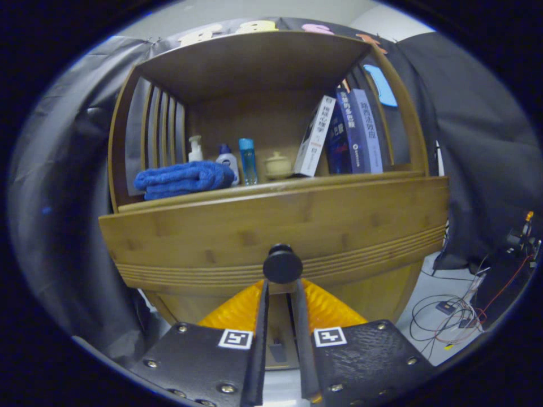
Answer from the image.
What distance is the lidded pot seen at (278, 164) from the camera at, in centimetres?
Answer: 47.7 centimetres, roughly.
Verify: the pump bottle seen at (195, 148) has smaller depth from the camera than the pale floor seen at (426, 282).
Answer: Yes
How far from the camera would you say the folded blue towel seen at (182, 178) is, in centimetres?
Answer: Approximately 28.5 centimetres.
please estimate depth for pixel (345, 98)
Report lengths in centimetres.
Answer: Pixel (345, 98) sits about 37.6 centimetres away.
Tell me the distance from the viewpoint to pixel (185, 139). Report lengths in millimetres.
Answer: Around 546 millimetres.
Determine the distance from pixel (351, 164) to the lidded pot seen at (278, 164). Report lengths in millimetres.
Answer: I get 188 millimetres.
